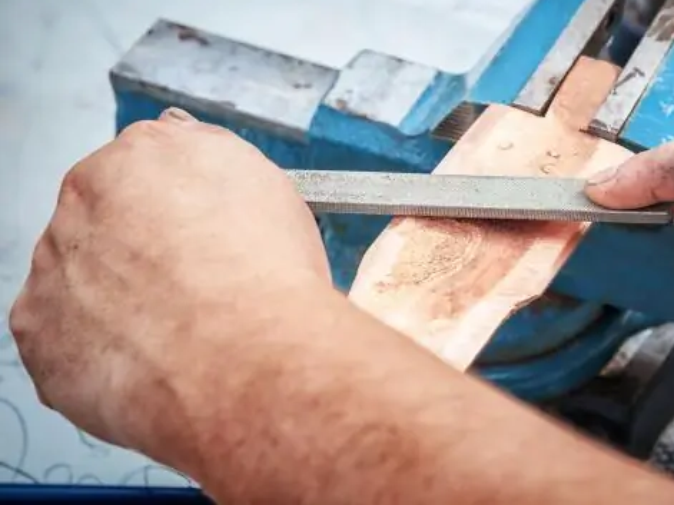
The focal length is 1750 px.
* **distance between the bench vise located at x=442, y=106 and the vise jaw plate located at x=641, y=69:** 8.0 cm
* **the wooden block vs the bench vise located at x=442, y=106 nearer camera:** The wooden block
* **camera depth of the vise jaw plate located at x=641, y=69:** 65.4 cm
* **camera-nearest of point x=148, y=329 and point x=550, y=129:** Point x=148, y=329
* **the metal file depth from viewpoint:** 59.1 cm
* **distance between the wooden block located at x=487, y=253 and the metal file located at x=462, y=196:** 2.1 cm
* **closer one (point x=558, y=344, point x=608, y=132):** Point x=608, y=132
